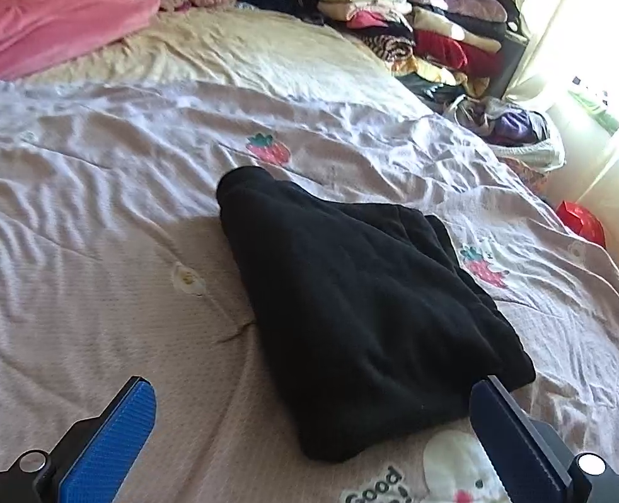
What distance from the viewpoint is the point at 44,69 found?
1.993 feet

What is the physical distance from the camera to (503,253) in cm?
45.9

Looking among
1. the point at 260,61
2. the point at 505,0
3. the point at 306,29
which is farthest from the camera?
the point at 505,0

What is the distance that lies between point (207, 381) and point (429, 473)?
6.47 inches

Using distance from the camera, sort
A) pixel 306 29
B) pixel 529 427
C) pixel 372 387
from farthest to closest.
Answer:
pixel 306 29
pixel 372 387
pixel 529 427

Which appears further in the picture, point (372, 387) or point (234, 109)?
point (234, 109)

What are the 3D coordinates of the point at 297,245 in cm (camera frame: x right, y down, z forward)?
(-0.8, -0.4, 26.9)

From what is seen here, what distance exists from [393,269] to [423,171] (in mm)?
316

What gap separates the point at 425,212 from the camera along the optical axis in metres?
0.457

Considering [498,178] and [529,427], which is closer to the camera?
[529,427]

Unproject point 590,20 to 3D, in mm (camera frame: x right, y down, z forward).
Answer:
(1325, -1131, 1236)

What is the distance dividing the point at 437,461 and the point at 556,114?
1.900 metres

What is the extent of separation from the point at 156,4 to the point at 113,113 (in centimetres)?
76.9

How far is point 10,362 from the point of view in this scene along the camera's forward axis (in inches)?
7.88

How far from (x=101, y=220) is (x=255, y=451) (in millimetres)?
243

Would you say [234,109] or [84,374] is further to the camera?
[234,109]

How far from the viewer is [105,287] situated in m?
0.271

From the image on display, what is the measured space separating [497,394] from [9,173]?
449 mm

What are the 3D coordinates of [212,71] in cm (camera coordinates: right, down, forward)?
(-19.7, -37.0, 71.7)

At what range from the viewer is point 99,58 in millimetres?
685

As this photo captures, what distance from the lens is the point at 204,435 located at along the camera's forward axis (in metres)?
0.212

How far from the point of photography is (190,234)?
33.8cm

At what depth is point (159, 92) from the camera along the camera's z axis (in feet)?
1.726
